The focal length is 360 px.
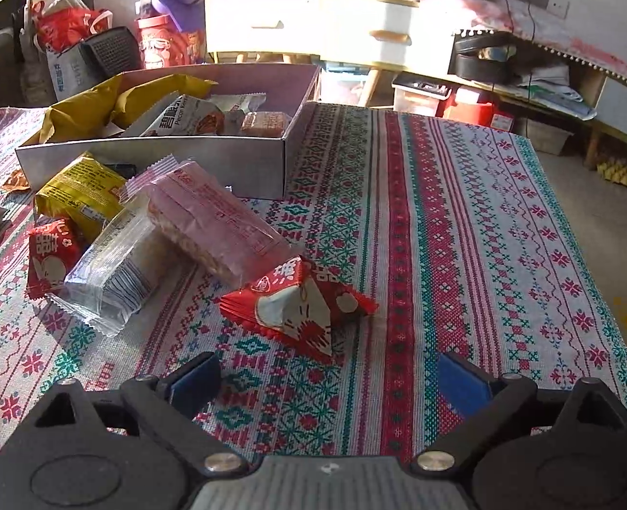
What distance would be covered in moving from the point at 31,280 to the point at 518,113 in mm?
1271

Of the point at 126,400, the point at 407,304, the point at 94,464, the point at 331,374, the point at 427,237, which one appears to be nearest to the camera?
the point at 94,464

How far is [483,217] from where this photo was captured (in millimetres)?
242

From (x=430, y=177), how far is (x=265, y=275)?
178mm

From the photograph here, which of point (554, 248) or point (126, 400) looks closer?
point (126, 400)

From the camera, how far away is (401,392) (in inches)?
5.76

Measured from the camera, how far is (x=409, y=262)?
0.20 metres

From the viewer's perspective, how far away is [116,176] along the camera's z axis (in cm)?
20.4

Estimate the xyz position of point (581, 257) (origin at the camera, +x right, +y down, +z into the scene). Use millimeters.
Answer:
(205, -1, 221)

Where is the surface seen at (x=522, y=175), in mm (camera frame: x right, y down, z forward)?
(198, -78, 297)

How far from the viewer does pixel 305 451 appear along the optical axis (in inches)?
4.97

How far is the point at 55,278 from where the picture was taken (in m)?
0.17

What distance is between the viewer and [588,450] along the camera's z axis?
1.79 inches

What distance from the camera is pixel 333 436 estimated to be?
0.430 ft

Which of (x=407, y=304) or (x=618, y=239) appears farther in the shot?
(x=618, y=239)

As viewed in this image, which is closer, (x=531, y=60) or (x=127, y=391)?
(x=127, y=391)

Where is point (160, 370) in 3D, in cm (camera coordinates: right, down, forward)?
(-7.0, 5.2, 14.8)

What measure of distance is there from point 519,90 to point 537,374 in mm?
1073

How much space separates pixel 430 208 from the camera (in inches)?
9.66

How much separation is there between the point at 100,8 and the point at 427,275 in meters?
1.86

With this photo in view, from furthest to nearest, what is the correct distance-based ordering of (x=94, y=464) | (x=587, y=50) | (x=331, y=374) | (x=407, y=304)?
(x=587, y=50)
(x=407, y=304)
(x=331, y=374)
(x=94, y=464)

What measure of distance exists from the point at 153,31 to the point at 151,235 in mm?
1276

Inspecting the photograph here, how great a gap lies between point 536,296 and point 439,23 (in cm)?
98.9
